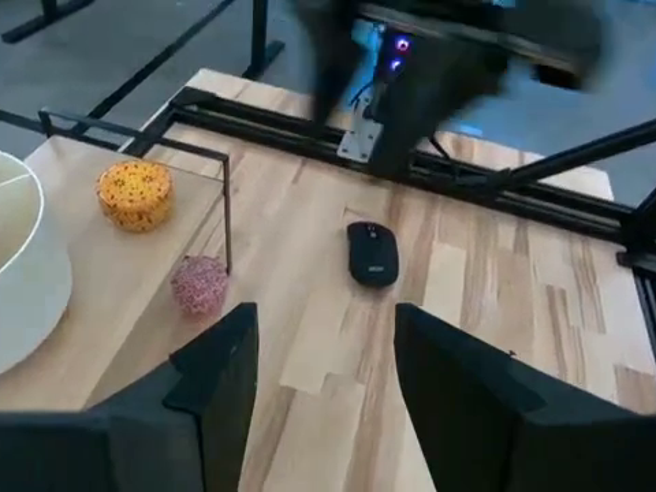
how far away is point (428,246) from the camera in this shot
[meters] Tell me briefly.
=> The camera is separated from point (428,246) by 0.64 meters.
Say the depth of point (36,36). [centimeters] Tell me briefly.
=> The depth of point (36,36) is 286 centimeters.
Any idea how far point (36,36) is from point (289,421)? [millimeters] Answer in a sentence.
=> The actual distance between point (36,36) and point (289,421) is close to 3518 millimeters.
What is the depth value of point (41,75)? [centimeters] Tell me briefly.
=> The z-distance from the camera to point (41,75) is 252 centimeters.
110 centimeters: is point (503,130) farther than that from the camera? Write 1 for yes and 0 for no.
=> 1
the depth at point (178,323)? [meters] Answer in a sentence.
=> The estimated depth of point (178,323) from the camera is 0.49 meters.
